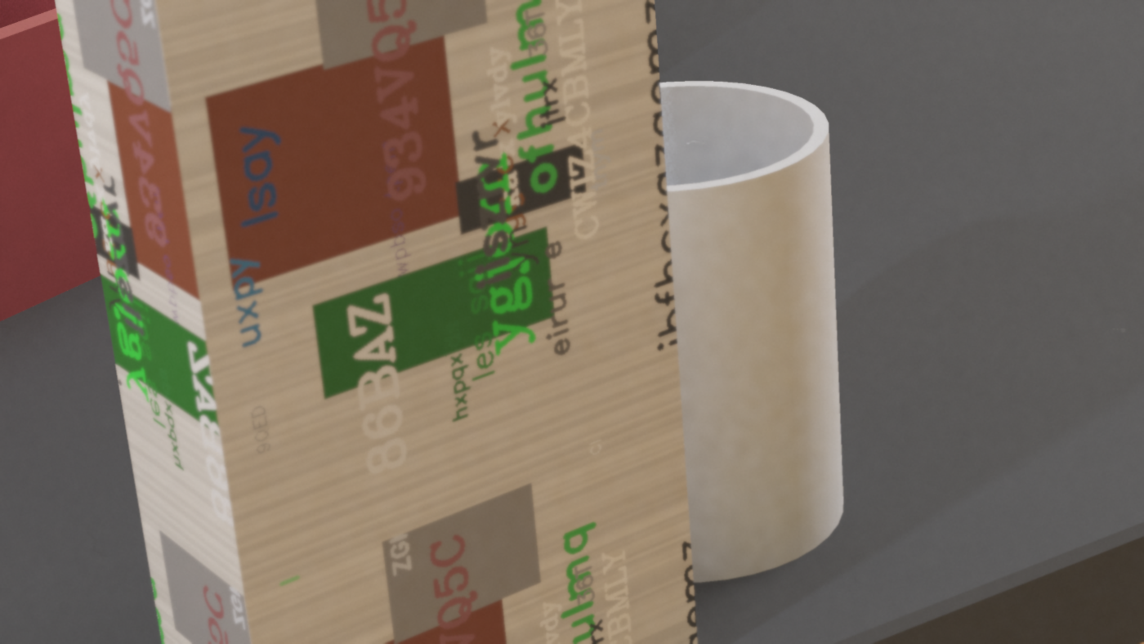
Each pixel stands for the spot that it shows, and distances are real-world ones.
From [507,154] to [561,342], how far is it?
39 mm

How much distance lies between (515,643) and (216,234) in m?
0.109

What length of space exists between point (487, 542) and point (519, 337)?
39 millimetres

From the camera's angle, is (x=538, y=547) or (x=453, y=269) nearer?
(x=453, y=269)

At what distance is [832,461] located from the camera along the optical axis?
0.550 meters

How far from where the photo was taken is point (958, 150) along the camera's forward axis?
0.756m

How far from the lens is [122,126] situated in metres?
0.424

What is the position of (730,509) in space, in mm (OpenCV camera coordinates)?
(33, 39, 534)

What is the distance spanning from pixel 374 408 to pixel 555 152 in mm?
55

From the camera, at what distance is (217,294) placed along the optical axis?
16.56 inches

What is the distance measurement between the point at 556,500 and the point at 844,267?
226mm

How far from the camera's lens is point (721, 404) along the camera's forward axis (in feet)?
1.718

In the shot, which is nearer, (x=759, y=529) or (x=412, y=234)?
(x=412, y=234)

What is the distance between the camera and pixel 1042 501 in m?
0.560

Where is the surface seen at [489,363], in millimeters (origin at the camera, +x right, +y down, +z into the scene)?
(-15, 7, 458)

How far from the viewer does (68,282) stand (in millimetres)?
711

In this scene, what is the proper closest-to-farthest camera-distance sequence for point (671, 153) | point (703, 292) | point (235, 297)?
point (235, 297) → point (703, 292) → point (671, 153)

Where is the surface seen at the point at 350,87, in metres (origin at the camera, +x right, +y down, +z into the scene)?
(-0.036, -0.039, 0.423)

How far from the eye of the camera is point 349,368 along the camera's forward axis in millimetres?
440

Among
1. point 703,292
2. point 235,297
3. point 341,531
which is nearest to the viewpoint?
point 235,297

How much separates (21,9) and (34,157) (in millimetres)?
102

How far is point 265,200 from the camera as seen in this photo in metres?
0.421
